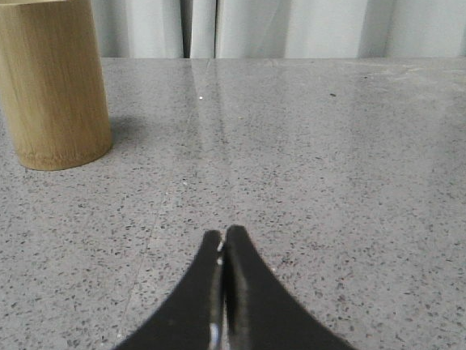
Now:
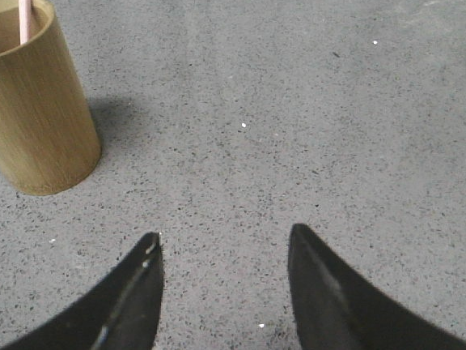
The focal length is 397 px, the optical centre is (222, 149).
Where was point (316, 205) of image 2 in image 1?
[321, 178]
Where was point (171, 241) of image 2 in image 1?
[174, 199]
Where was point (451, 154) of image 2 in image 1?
[452, 147]
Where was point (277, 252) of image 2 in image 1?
[283, 207]
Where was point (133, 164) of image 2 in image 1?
[141, 152]
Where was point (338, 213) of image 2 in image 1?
[343, 182]
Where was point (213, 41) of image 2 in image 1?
[221, 89]
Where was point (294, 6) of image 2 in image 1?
[292, 72]
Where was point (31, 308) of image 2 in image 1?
[23, 242]
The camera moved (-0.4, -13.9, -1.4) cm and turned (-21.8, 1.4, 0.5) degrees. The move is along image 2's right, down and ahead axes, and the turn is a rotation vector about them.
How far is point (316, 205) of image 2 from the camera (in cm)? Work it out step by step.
Same point in image 1: (321, 178)
Lens distortion: small
Without the rotation = (321, 178) rotated by (21.8, -1.4, -0.5) degrees = (315, 22)
Parallax in y = 22 - 205 = -183 px
Pixels from centre = 22 - 149 = -127 px
Depth = (focal length * move down - pixels from centre * move ahead) / parallax = (397 * (-13.9) - (-127) * (-1.4)) / (-183) = (-5518.3 - 177.8) / (-183) = -5696.1 / (-183) = 31.1 cm
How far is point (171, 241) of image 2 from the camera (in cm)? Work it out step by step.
Same point in image 1: (174, 199)
Lens distortion: small
Without the rotation = (174, 199) rotated by (21.8, -1.4, -0.5) degrees = (162, 46)
Parallax in y = 46 - 241 = -195 px
Pixels from centre = 46 - 149 = -103 px
Depth = (focal length * move down - pixels from centre * move ahead) / parallax = (397 * (-13.9) - (-103) * (-1.4)) / (-195) = (-5518.3 - 144.2) / (-195) = -5662.5 / (-195) = 29.0 cm
